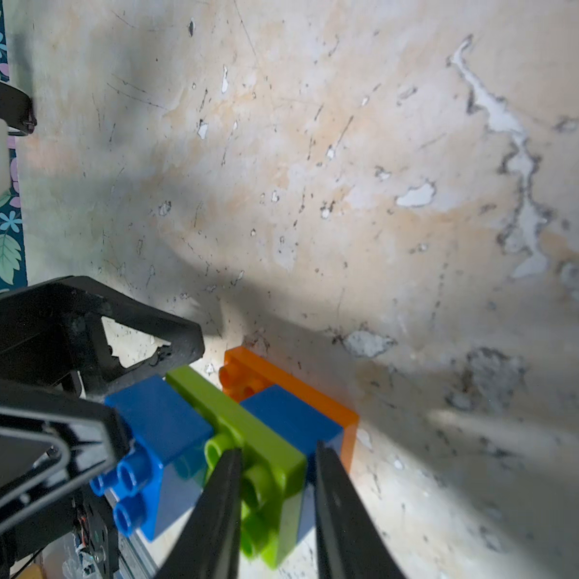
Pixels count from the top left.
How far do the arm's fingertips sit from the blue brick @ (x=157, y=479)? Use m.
About 0.032 m straight-line.
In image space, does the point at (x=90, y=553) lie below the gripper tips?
Yes.
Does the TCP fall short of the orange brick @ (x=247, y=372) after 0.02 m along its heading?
yes
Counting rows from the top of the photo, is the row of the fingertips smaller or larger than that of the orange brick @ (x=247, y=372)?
The row number is larger for the fingertips.
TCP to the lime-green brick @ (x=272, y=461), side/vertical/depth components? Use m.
The move is 0.001 m to the right, 0.012 m up and 0.006 m back.
